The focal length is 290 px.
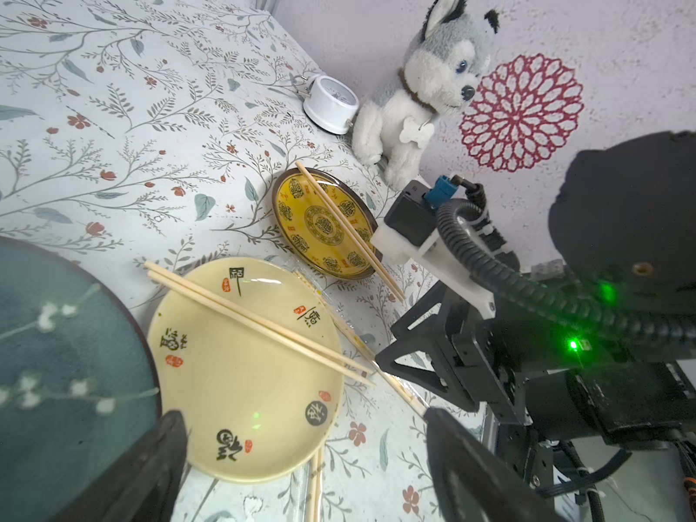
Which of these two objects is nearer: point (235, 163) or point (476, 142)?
point (235, 163)

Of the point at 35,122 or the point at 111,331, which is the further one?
the point at 35,122

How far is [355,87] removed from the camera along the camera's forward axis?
629 millimetres

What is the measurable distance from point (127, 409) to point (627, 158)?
0.26 metres

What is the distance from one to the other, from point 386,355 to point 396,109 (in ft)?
1.12

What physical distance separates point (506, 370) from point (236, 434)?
0.591 feet

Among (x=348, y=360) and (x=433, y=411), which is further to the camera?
(x=348, y=360)

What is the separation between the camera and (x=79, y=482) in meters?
0.13

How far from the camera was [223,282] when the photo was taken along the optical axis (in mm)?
226

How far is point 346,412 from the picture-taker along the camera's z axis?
0.24 metres

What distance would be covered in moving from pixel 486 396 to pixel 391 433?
0.09 meters

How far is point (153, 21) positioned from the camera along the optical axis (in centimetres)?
35.9

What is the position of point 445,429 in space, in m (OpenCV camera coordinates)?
(0.027, 0.045, 0.088)

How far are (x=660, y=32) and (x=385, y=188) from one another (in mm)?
389

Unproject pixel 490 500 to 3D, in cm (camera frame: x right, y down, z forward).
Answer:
(3.1, 5.0, 7.0)

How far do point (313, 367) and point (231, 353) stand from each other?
0.07 metres

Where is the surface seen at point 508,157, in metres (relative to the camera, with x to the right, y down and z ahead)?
(0.286, -0.176, 0.568)

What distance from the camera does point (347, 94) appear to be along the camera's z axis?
491mm

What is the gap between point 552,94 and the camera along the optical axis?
504mm

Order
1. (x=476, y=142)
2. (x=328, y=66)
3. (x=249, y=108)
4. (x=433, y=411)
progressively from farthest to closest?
1. (x=328, y=66)
2. (x=476, y=142)
3. (x=249, y=108)
4. (x=433, y=411)

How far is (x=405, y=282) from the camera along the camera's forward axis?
374mm

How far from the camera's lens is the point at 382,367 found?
264 millimetres

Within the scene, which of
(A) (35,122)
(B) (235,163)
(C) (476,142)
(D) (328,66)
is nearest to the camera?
(A) (35,122)
